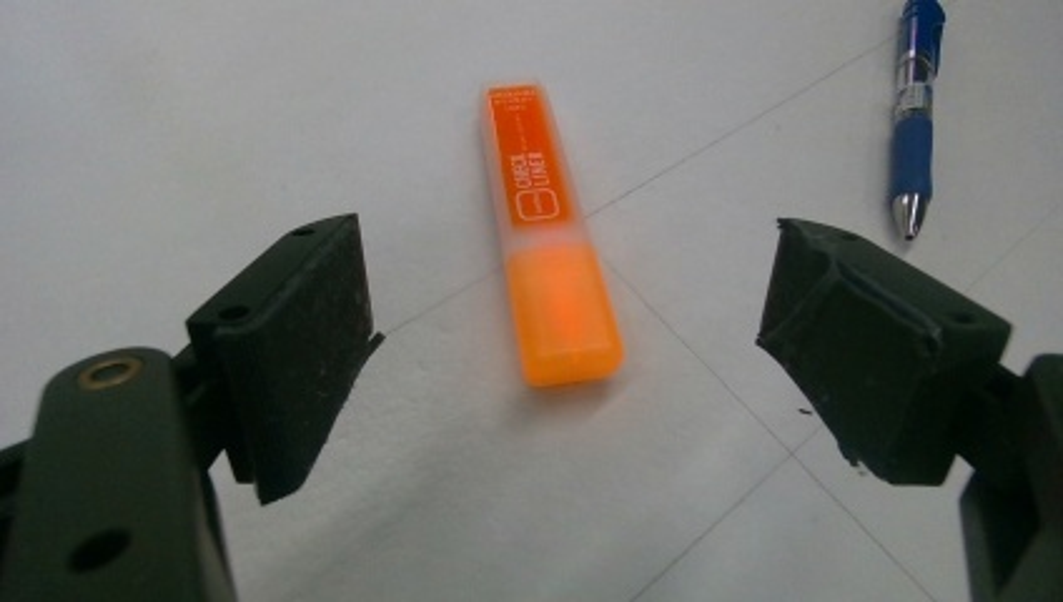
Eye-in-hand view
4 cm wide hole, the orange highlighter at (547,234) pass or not Yes.
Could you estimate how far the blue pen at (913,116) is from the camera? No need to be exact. Approximately 20 cm.
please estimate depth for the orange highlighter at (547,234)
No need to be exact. Approximately 15 cm.
